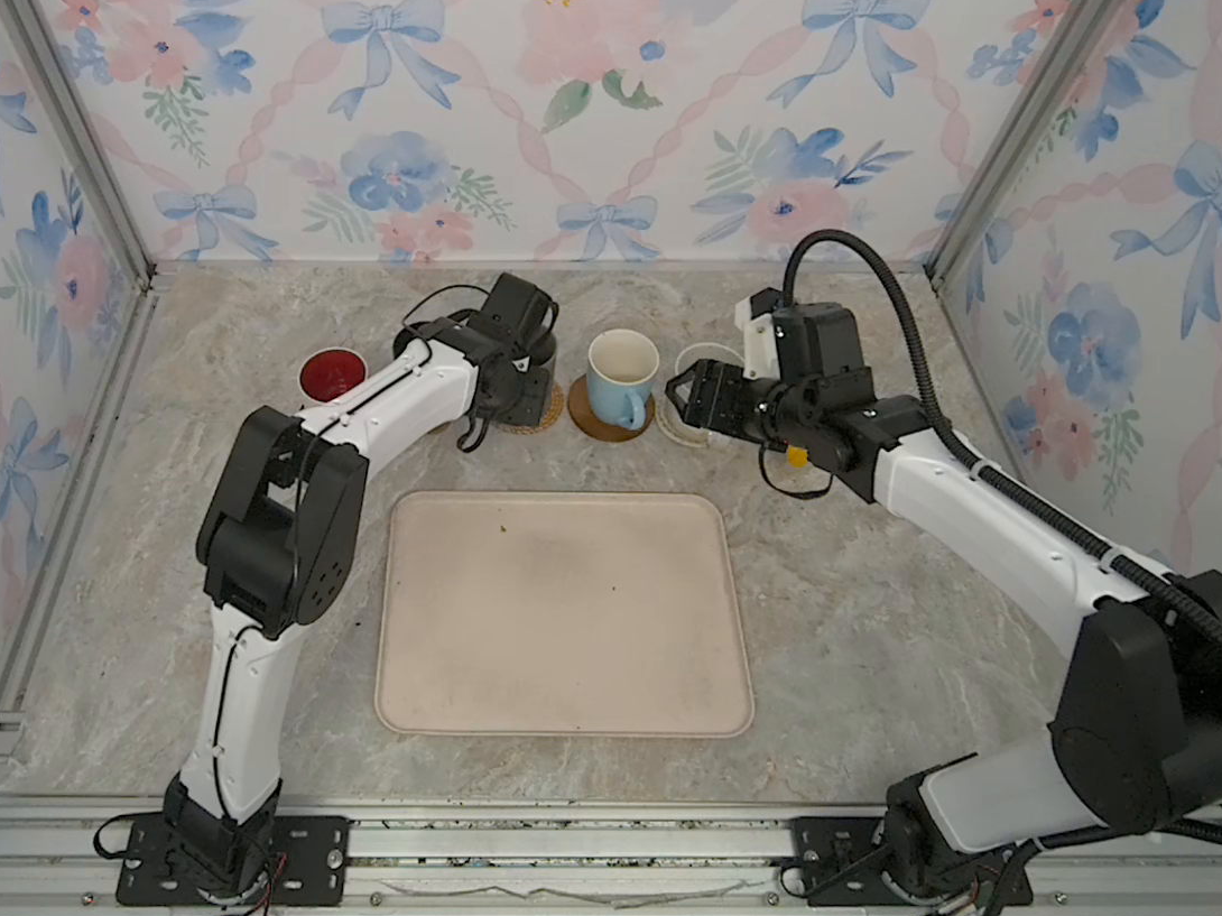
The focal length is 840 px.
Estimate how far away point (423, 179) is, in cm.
115.3
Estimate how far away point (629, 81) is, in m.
1.039
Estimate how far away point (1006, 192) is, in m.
1.114
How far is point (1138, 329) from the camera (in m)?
0.895
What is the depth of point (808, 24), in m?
0.984
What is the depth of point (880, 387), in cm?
109.6
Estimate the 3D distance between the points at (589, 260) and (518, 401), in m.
0.443
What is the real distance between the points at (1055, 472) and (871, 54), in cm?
55.7
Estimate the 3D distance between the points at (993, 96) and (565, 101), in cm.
53.6
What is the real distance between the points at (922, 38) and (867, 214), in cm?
27.0
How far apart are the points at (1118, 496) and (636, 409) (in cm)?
53.4
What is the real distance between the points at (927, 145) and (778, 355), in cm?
58.7
